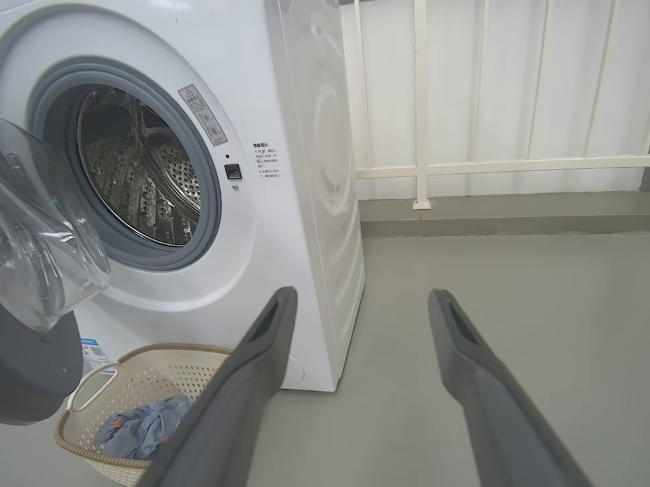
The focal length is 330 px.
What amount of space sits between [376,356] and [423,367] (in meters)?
0.103

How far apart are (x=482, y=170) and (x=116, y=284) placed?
1.129 meters

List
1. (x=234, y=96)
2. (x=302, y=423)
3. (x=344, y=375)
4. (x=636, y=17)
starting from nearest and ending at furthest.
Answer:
1. (x=234, y=96)
2. (x=302, y=423)
3. (x=344, y=375)
4. (x=636, y=17)

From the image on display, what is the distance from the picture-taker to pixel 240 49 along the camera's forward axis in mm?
385

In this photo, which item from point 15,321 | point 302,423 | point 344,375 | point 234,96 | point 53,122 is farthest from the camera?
point 344,375

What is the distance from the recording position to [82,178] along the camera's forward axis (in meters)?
0.598

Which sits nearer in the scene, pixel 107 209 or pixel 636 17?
pixel 107 209

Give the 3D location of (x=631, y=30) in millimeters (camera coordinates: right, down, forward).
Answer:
(932, -653, 905)

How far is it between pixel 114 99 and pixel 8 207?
340 mm

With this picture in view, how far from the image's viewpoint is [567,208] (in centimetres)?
111.1

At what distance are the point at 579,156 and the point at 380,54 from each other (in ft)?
2.509

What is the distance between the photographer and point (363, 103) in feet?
3.879

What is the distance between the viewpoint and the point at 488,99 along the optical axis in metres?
1.086

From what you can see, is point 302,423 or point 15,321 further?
point 302,423

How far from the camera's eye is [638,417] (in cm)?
49.4

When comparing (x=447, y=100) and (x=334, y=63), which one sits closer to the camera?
(x=334, y=63)

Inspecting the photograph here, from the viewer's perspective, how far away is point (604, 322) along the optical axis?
69.5 centimetres

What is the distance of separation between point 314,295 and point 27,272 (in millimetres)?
345

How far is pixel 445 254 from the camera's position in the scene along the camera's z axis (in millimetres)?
1077

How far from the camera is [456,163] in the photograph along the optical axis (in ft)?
3.948

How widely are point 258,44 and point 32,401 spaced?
0.425m

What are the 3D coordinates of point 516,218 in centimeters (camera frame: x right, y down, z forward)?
(66.4, -8.5, 111.5)

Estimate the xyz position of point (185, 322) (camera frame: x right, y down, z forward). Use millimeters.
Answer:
(-252, 145, 627)
